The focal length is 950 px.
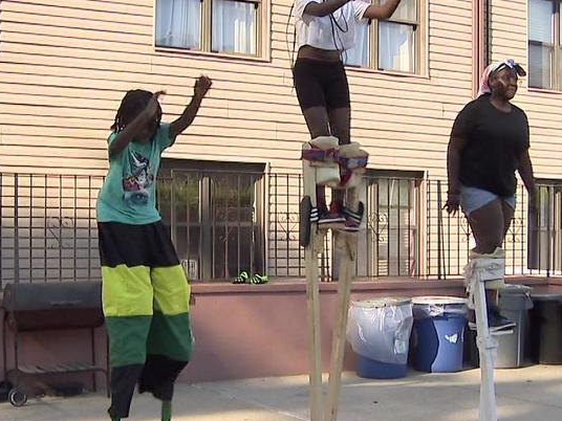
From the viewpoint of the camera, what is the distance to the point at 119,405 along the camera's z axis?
438 cm

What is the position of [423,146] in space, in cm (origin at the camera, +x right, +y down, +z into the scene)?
(191, -87, 1277)

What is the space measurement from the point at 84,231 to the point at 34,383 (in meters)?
2.51

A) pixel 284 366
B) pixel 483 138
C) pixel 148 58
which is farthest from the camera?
pixel 148 58

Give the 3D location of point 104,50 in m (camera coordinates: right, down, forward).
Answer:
(-2.00, -1.81, 10.88)

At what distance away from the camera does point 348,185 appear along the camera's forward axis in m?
5.07

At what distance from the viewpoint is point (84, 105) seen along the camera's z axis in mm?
10756

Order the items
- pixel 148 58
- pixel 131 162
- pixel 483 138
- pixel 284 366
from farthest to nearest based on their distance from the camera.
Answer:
1. pixel 148 58
2. pixel 284 366
3. pixel 483 138
4. pixel 131 162

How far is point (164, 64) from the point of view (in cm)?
1123

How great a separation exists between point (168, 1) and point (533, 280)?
5.43 metres

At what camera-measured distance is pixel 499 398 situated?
7.99m

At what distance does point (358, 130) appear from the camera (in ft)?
40.4

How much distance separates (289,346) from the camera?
9385mm

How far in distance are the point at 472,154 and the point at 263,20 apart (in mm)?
6558

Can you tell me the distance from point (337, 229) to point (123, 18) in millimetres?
6683

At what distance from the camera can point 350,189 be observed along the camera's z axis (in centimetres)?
517

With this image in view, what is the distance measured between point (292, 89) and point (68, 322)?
4.92 metres

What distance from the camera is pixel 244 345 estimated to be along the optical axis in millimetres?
9171

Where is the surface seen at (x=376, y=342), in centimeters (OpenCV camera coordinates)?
(94, 130, 921)

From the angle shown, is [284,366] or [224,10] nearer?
[284,366]

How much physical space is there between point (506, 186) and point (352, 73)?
677cm

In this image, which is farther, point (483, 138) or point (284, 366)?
point (284, 366)

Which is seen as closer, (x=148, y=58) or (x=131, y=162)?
(x=131, y=162)
